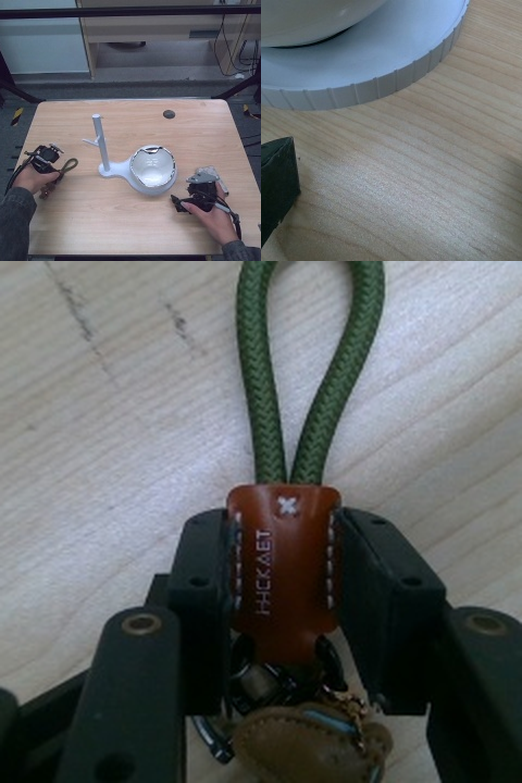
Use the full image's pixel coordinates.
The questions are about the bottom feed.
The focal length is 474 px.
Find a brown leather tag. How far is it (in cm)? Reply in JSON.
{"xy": [283, 588], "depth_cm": 8.9}
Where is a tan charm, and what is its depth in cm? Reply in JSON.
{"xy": [307, 744], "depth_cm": 8.0}
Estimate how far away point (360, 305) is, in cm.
10.7
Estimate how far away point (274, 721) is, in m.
0.08
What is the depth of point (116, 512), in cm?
11.5
